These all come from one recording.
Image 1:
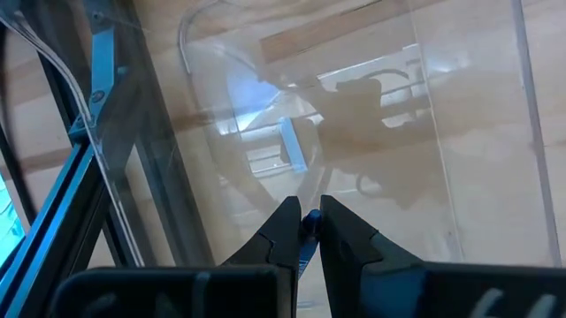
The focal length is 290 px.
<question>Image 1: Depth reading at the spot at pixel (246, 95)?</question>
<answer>20.1 centimeters</answer>
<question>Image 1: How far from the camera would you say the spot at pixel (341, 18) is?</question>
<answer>17.6 centimeters</answer>
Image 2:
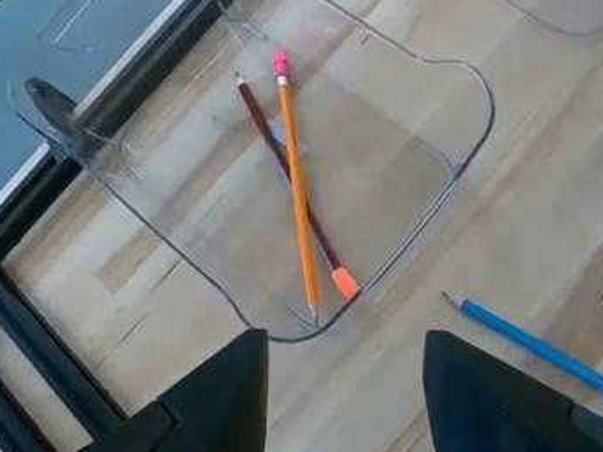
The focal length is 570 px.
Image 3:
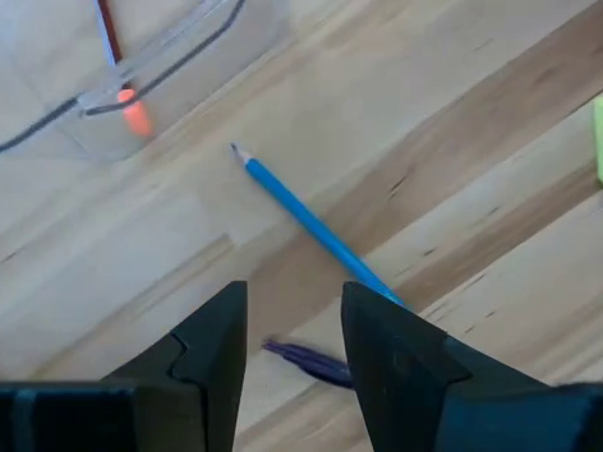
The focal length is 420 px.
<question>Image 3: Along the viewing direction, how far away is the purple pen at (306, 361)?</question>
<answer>24.0 centimeters</answer>
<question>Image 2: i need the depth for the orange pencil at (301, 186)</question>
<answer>39.4 centimeters</answer>
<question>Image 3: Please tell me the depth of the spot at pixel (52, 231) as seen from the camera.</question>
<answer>23.3 centimeters</answer>
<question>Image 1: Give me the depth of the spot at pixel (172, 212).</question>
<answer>21.0 centimeters</answer>
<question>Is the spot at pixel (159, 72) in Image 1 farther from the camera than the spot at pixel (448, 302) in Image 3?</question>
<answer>nope</answer>
